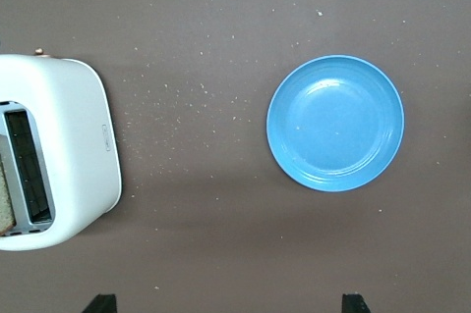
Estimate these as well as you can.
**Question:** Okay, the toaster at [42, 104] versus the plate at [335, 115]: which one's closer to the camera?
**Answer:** The toaster is the nearer one.

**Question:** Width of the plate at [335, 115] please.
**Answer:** Approximately 19.8 centimeters.

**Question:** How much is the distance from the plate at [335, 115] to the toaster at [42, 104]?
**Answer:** Close to 38.1 centimeters.

